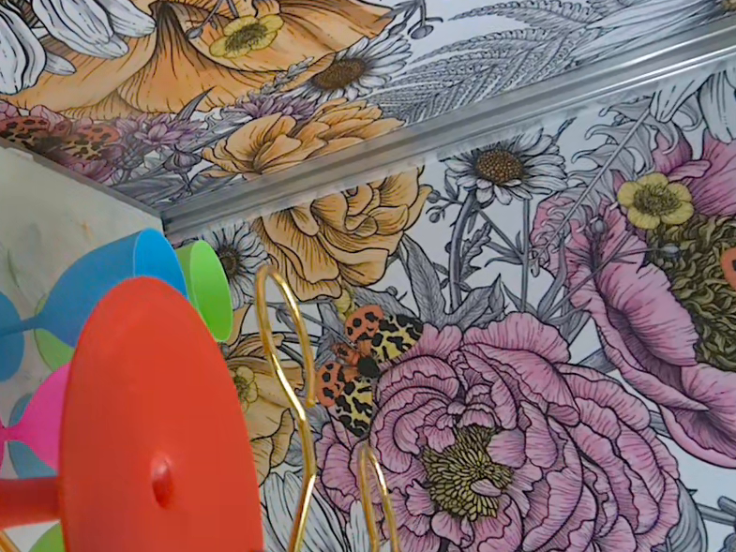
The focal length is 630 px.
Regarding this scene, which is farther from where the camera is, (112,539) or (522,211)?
(522,211)

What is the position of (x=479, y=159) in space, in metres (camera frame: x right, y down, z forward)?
(0.122, -0.136, 0.866)

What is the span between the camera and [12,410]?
1.545 ft

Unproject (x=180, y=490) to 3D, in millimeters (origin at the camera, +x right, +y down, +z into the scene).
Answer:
(-35, 39, 119)

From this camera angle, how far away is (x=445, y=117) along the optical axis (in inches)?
33.24

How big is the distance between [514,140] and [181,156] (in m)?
0.400

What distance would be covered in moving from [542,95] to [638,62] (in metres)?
0.092

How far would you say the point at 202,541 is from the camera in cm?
12.3

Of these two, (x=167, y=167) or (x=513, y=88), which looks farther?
(x=513, y=88)

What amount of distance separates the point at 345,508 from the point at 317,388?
0.457 ft

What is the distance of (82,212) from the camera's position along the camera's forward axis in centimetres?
64.1

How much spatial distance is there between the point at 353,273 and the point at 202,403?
74.2cm

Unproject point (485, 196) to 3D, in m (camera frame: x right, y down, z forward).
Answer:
(0.127, -0.093, 0.861)

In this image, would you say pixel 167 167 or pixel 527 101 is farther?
pixel 527 101

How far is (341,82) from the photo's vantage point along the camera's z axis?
2.244 ft

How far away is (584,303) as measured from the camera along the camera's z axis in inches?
32.71

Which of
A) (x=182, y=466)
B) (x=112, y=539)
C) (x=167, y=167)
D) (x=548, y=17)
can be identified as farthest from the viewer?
(x=167, y=167)

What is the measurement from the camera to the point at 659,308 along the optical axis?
2.687 ft

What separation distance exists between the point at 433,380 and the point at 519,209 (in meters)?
0.215

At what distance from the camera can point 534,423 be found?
824 millimetres

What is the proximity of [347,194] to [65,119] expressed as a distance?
0.415 metres

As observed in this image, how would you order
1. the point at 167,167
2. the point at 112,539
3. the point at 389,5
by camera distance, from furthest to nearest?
1. the point at 167,167
2. the point at 389,5
3. the point at 112,539

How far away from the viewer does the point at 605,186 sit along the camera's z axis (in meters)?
0.841
